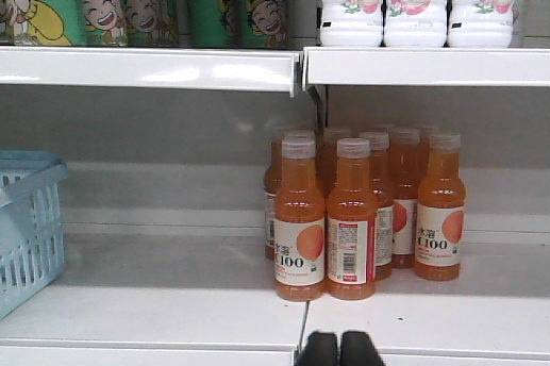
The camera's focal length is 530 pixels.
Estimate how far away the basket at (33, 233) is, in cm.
69.6
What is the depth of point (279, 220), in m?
0.63
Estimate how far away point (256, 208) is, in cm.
86.4
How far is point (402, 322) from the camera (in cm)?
61.0
